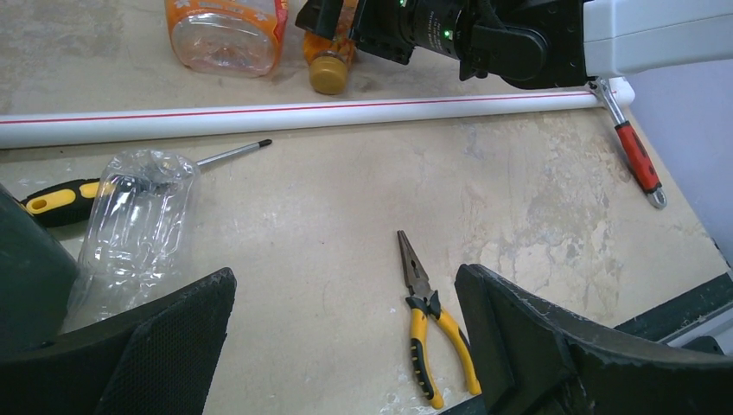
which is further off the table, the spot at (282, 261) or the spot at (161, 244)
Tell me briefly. The one that's higher is the spot at (161, 244).
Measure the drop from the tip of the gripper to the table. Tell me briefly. To bring its tips level with the table, the hand must descend 19.1 cm.
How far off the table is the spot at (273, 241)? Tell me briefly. Measured up from the table, the spot at (273, 241) is at 0.0 cm.
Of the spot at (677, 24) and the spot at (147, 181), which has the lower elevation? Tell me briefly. Of the spot at (677, 24) and the spot at (147, 181), the spot at (147, 181) is lower.
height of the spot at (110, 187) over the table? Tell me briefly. The spot at (110, 187) is 4.5 cm above the table.
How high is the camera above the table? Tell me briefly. The lens's height over the table is 33.1 cm.
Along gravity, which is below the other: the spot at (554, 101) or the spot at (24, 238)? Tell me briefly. Of the spot at (554, 101) and the spot at (24, 238), the spot at (554, 101) is lower.
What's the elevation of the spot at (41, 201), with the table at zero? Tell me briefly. The spot at (41, 201) is 2.7 cm above the table.
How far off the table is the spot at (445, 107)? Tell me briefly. The spot at (445, 107) is 1.7 cm above the table.
